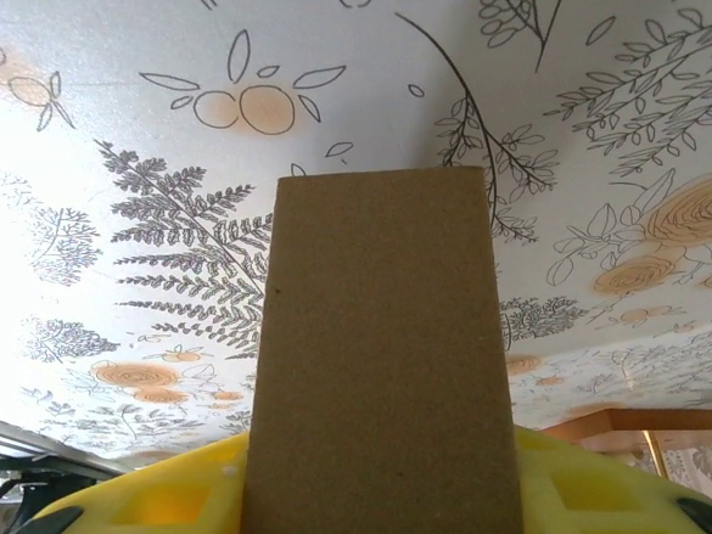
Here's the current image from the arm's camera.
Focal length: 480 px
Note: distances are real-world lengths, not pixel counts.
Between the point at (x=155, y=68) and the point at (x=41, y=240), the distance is 7.4 centimeters.
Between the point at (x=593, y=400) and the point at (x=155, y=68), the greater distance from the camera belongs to the point at (x=593, y=400).
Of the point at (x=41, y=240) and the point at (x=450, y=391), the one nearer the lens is the point at (x=450, y=391).
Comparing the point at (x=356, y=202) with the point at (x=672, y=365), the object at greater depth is the point at (x=672, y=365).
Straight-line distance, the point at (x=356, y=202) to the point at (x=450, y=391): 3.7 centimeters.
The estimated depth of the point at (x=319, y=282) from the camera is 8.2 centimeters.
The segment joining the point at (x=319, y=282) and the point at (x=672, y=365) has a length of 28.2 centimeters.
